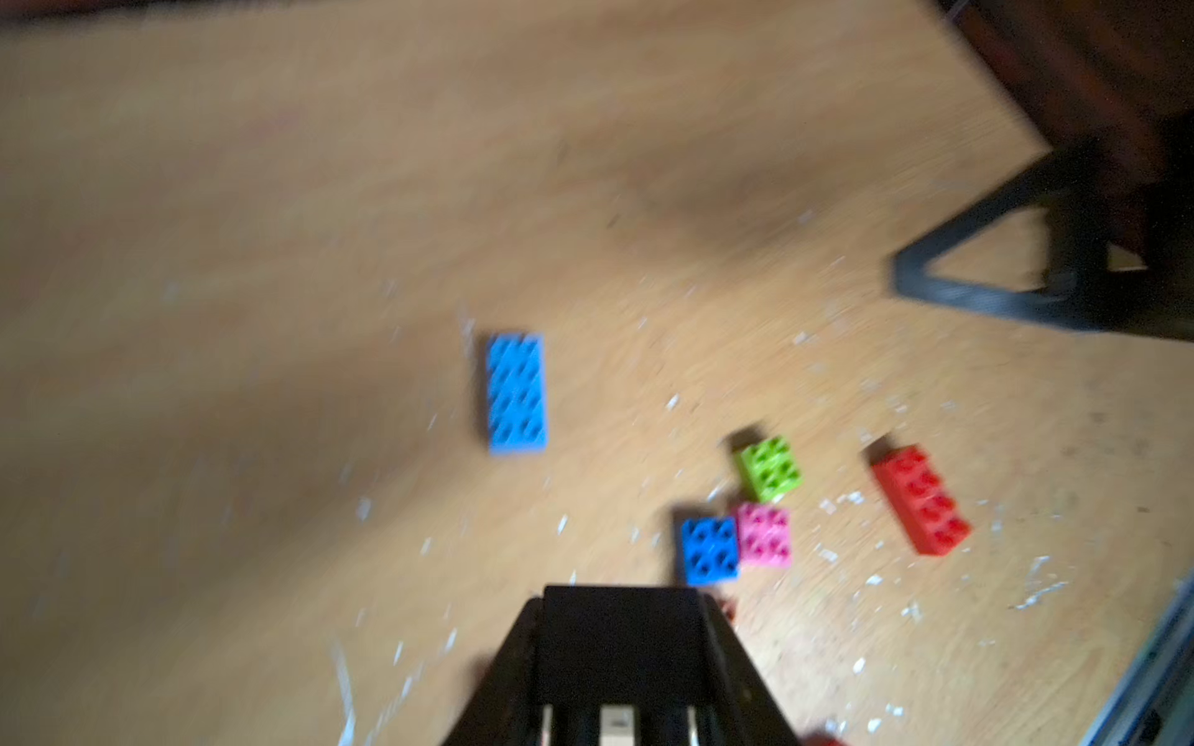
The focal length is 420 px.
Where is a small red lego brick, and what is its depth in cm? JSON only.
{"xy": [914, 488], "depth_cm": 28.1}
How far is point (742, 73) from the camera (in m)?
0.401
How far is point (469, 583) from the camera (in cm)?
22.6
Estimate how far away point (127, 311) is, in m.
0.227
